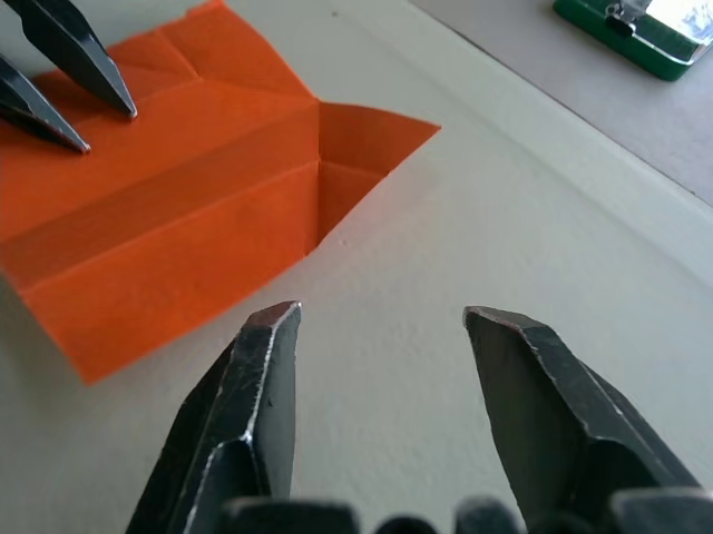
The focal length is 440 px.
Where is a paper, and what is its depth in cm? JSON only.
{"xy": [132, 239], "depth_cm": 14.9}
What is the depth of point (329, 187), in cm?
17.8
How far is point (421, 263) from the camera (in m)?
0.155
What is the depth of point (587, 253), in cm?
17.2
